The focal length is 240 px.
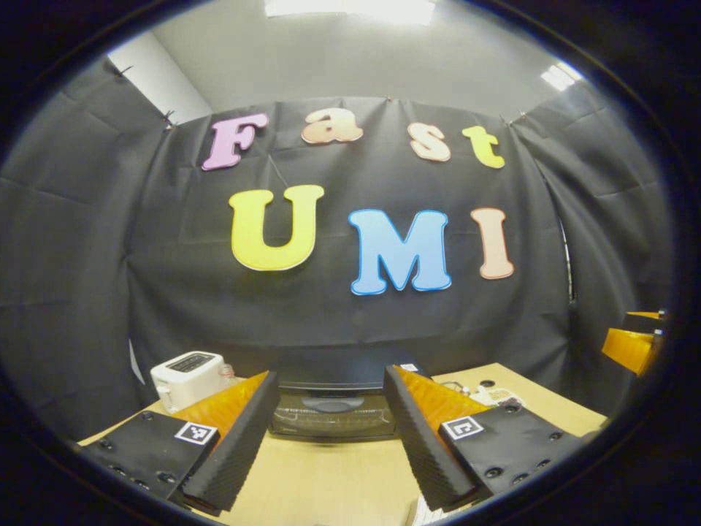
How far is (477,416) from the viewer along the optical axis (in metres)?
0.063

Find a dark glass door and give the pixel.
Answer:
(334, 413)

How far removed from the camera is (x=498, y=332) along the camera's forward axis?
32.27 inches

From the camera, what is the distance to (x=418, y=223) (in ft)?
2.774

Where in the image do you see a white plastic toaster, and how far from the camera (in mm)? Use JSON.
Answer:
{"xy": [188, 376], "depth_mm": 394}

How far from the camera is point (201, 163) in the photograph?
0.804 metres

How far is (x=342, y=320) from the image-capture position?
0.782 meters

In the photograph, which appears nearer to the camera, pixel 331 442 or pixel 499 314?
pixel 331 442

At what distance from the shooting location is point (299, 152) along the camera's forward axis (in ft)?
2.790

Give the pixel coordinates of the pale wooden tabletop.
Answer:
(323,482)

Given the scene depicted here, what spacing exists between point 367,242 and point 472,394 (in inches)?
26.78

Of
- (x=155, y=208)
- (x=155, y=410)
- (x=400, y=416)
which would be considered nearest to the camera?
(x=400, y=416)

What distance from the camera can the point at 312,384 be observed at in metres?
0.389

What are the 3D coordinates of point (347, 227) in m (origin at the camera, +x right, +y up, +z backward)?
(-0.008, 0.144, -0.825)

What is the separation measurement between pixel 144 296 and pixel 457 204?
4.490 feet

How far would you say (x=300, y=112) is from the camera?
872 mm

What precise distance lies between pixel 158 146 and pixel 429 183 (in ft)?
4.430

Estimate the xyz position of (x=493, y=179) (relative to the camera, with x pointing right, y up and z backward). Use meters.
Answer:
(0.705, 0.457, -0.913)

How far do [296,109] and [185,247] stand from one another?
874 millimetres

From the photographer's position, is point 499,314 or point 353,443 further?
point 499,314
